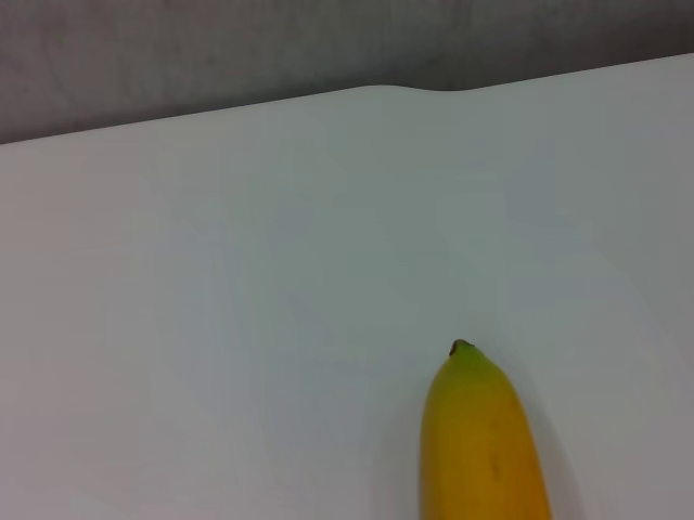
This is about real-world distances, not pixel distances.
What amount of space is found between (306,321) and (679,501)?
6.10 inches

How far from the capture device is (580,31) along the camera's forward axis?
434mm

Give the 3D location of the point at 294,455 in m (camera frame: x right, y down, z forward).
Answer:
(-0.017, 0.072, 0.249)

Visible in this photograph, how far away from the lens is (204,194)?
0.35 meters

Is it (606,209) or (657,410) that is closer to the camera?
(657,410)

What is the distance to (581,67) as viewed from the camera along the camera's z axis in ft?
1.48

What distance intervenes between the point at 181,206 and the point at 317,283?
3.75 inches

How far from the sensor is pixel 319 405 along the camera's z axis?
0.858ft

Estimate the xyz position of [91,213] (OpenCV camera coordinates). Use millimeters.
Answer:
(-132, -26, 354)

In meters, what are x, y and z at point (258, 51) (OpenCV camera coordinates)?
(-0.051, -0.132, 0.415)

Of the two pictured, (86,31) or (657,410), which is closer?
(657,410)

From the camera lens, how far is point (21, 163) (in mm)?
390

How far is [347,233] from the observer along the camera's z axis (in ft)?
1.06

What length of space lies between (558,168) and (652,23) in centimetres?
17.1

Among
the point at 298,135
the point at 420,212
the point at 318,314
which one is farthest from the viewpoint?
the point at 298,135

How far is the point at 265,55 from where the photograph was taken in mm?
417

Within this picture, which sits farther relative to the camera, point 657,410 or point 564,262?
point 564,262

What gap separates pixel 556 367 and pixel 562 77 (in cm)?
20.3

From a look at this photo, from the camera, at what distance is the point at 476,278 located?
0.30m

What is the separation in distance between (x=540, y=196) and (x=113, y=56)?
0.869 ft

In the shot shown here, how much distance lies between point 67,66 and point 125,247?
14.2cm

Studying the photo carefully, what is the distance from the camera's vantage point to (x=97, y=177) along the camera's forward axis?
37.5cm

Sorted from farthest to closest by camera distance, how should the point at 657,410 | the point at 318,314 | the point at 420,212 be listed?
the point at 420,212, the point at 318,314, the point at 657,410
